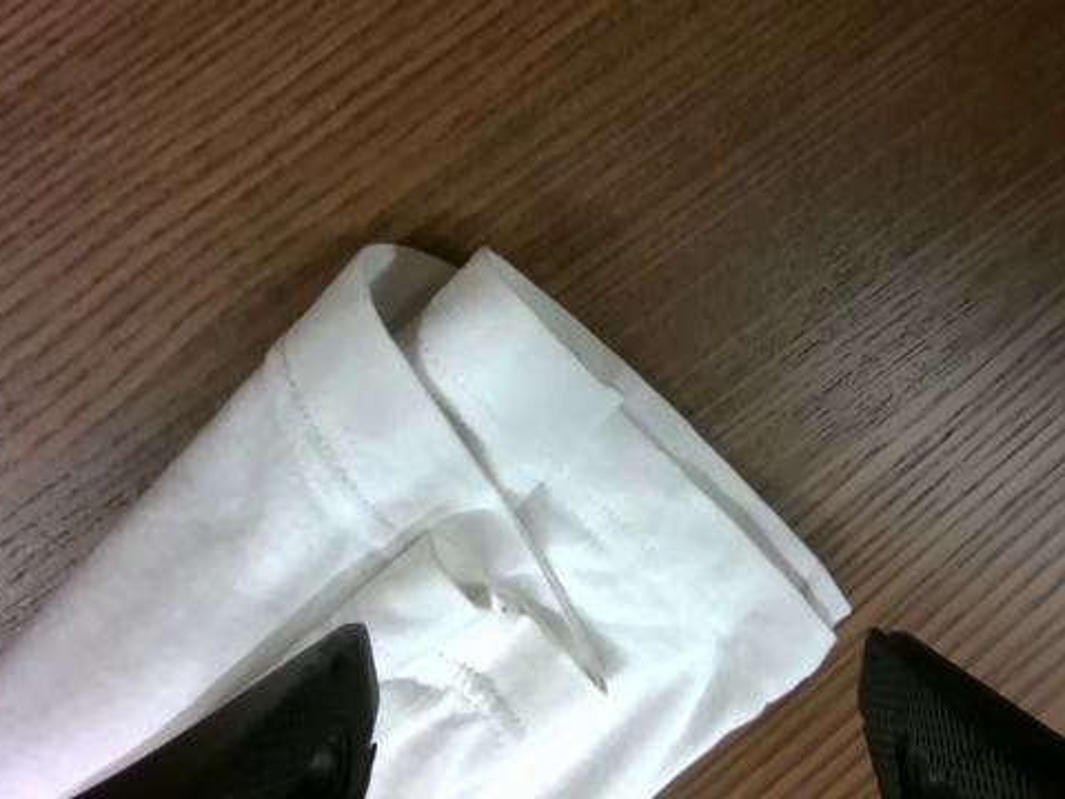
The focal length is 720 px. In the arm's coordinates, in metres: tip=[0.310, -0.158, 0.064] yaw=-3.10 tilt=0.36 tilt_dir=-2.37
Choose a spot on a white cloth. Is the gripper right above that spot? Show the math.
White cloth: at (447, 487)
Going straight down, the gripper lands at: (549, 492)
Error right in the picture ≈ -0.023 m
Error up in the picture ≈ 0.005 m
Picture right, in the arm's axes = (cos(yaw), sin(yaw)) = (cos(-3.10), sin(-3.10)) = (-0.999, -0.042)
Picture up, in the arm's axes = (-sin(yaw), cos(yaw)) = (0.042, -0.999)
Move = error right · picture right + error up · picture up = -0.023 · (-0.999, -0.042) + 0.005 · (0.042, -0.999) = (0.023, -0.004) m
New position = tip + move = (0.310, -0.158) + (0.023, -0.004) = (0.333, -0.162) m
Length of the move = √(0.023² + (-0.004)²) = 0.023 m
Lined up (within 0.02 m)? 0.023 ≥ 0.02, so no
